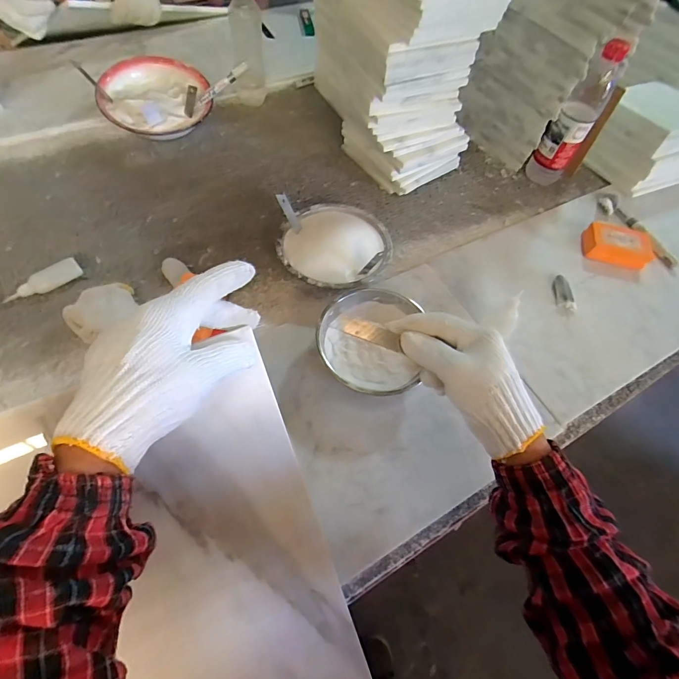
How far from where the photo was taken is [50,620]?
165 mm

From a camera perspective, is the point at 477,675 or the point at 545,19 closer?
the point at 545,19

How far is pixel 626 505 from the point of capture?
4.520 ft

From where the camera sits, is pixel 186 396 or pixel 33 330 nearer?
pixel 186 396

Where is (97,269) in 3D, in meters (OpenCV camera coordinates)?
(-0.356, -0.102, 0.566)

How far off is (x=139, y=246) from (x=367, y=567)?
541mm

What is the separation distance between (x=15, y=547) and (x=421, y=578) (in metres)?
1.151

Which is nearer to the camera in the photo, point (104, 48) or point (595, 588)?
point (595, 588)

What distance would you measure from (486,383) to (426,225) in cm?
43.0

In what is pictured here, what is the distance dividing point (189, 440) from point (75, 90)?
0.829 meters

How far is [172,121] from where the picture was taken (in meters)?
0.686

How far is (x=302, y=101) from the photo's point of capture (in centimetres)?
81.8

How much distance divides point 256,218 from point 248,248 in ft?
0.203

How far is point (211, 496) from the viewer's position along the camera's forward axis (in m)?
0.314

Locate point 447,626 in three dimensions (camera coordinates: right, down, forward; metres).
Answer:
(0.293, 0.779, 1.044)

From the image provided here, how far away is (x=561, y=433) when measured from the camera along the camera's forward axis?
0.493m

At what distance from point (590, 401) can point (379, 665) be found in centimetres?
88.6

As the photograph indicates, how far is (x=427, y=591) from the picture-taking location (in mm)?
1078

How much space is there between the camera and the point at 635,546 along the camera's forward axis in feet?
4.520

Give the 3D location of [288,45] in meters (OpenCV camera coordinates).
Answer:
(-0.121, -0.700, 0.917)

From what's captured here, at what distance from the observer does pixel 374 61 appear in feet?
1.754

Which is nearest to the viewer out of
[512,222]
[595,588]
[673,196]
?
[595,588]

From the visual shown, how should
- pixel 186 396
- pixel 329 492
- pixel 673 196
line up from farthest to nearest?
pixel 673 196, pixel 329 492, pixel 186 396
